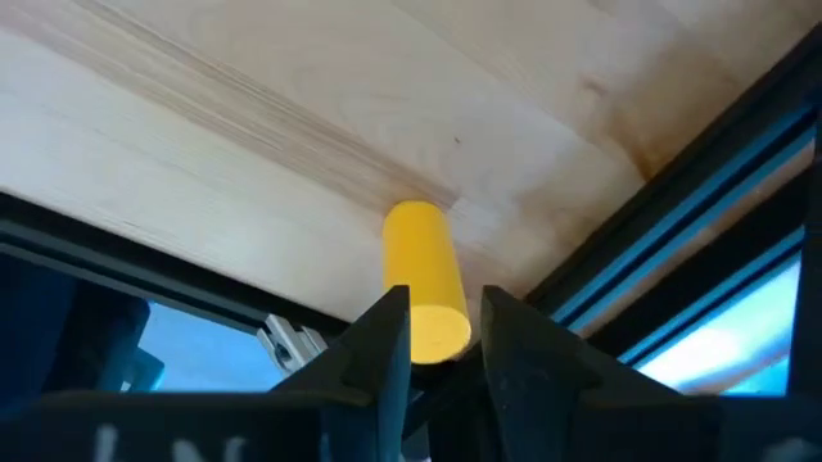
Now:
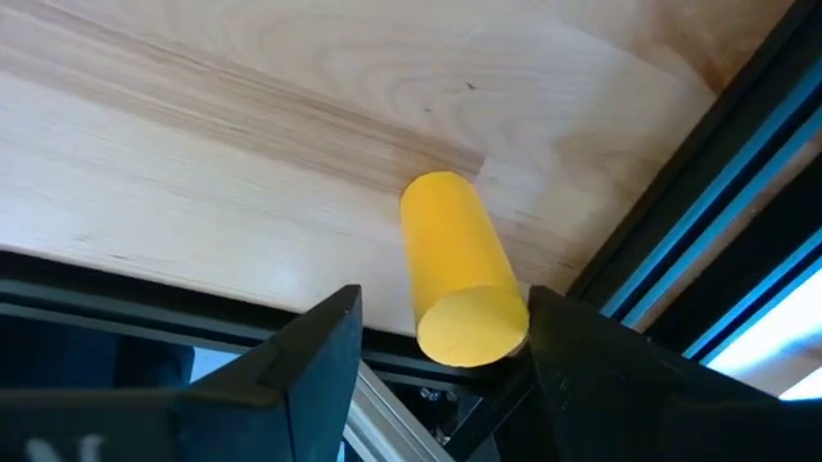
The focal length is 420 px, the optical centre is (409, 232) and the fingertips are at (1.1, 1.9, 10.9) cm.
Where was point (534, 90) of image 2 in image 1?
[507, 153]
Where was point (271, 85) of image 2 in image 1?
[292, 108]
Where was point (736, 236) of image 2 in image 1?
[648, 290]
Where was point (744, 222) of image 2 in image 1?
[653, 281]
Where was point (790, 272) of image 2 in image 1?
[693, 317]
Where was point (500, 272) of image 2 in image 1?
[454, 294]
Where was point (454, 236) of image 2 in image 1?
[424, 260]
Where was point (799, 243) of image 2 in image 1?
[699, 296]
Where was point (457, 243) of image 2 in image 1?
[426, 266]
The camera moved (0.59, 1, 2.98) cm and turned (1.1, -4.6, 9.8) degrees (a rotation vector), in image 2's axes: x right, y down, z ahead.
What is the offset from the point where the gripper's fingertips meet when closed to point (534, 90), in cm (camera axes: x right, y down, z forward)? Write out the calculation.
Same point in image 1: (507, 153)
Lens distortion: small
With the camera's turn undone = (507, 153) rotated by (-1.1, 4.6, -9.8) degrees = (528, 141)
Parallax in y = 141 - 90 = 51 px
Pixels from centre = 141 - 232 = -91 px
Depth = (focal length * move down - pixels from centre * move ahead) / parallax = (420 * 1 - (-91) * 2.98) / 51 = (420 - (-271.18)) / 51 = 691.18 / 51 = 13.6 cm
Right of the camera = (x - centre x) * depth / focal length = (534 - 409) * 13.6 / 420 = 4.0 cm
Down from the camera = (y - centre y) * depth / focal length = (90 - 232) * 13.6 / 420 = -4.6 cm
Offset = (right, down, depth) - fingertips = (4.0, -4.6, 13.6) - (1.1, 1.9, 10.9) = (2.9, -6.5, 2.7) cm
Between the fingers? no
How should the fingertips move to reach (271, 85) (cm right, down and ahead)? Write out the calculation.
Same point in image 1: (292, 108)
Lens distortion: small
With the camera's turn undone = (292, 108) rotated by (-1.1, 4.6, -9.8) degrees = (310, 137)
Parallax in y = 137 - 85 = 52 px
Pixels from centre = 137 - 232 = -95 px
Depth = (focal length * move down - pixels from centre * move ahead) / parallax = (420 * 1 - (-95) * 2.98) / 52 = (420 - (-283.1)) / 52 = 703.1 / 52 = 13.5 cm
Right of the camera = (x - centre x) * depth / focal length = (271 - 409) * 13.5 / 420 = -4.4 cm
Down from the camera = (y - centre y) * depth / focal length = (85 - 232) * 13.5 / 420 = -4.7 cm
Offset = (right, down, depth) - fingertips = (-4.4, -4.7, 13.5) - (1.1, 1.9, 10.9) = (-5.5, -6.6, 2.6) cm
Between the fingers? no
